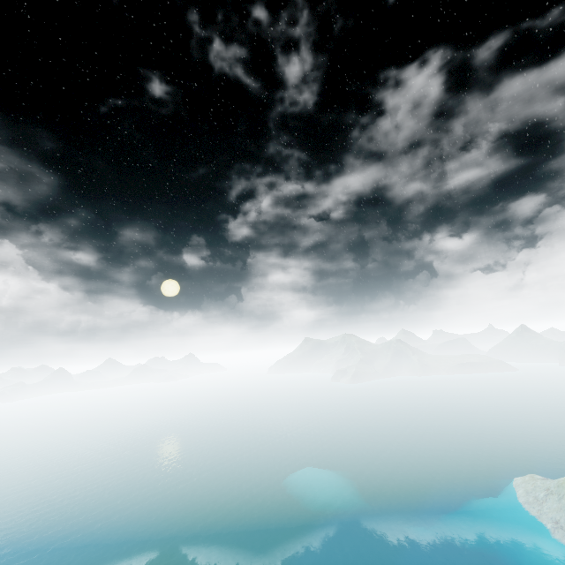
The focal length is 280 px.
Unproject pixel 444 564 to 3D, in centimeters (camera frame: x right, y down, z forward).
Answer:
(3136, 5460, 5469)

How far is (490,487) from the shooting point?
253ft

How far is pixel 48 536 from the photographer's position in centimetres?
7856

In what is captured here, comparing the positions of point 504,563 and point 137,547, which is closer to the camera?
point 504,563

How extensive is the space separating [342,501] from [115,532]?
61.0 m

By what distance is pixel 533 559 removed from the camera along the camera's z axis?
49219mm

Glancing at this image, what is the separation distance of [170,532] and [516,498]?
285 feet

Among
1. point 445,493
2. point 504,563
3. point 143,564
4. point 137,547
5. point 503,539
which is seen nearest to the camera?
point 504,563

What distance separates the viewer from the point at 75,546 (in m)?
71.0

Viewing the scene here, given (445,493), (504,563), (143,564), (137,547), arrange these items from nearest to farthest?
(504,563)
(143,564)
(137,547)
(445,493)

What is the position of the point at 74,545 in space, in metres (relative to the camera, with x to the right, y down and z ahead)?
(-52.44, 66.24, 71.25)

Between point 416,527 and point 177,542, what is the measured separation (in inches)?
2380

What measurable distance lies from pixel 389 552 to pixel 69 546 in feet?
255

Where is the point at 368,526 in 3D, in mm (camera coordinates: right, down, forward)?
(20414, 57892, 67000)

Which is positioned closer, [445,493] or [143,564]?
[143,564]

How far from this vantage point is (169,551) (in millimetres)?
67938

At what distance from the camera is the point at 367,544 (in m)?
63.3

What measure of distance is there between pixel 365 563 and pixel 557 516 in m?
38.5

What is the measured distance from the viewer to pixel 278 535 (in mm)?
72062

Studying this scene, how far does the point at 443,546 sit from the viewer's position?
57.3 m

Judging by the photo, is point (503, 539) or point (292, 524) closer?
point (503, 539)

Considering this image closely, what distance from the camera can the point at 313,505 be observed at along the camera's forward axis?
7444cm

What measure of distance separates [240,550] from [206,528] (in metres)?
17.6
